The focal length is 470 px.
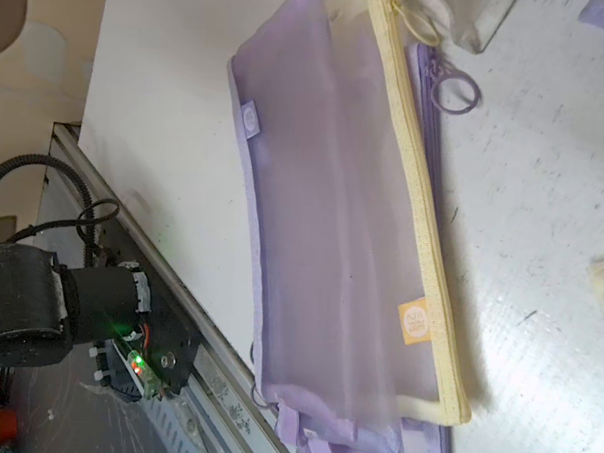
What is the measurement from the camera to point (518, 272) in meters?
0.212

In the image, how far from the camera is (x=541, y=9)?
207mm

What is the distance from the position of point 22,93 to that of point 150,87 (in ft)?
0.893

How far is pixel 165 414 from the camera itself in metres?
0.458

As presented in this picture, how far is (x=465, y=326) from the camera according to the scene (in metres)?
0.232

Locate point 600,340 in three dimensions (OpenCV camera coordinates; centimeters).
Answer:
(13.0, 4.6, 18.6)

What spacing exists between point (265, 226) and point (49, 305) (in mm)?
186

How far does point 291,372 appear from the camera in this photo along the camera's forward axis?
1.071ft

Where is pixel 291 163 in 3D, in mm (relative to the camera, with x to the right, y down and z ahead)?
(-4, -41, 336)

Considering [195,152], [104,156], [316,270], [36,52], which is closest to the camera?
[316,270]

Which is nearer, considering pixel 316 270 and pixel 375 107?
pixel 375 107

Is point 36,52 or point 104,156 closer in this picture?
point 104,156

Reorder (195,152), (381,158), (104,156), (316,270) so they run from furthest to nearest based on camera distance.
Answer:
(104,156), (195,152), (316,270), (381,158)

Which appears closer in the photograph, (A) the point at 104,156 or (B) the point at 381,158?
(B) the point at 381,158

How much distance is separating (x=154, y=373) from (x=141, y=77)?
0.919 feet

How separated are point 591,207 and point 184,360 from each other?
35.1cm

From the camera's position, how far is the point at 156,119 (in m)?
0.498

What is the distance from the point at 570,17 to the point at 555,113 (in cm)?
4.0

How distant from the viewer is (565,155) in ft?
0.649

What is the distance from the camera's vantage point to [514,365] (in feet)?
0.698

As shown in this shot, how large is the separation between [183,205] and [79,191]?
0.228 m

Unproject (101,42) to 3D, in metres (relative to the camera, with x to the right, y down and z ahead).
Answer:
(-0.229, -0.202, 0.601)

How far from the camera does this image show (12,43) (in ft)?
2.112
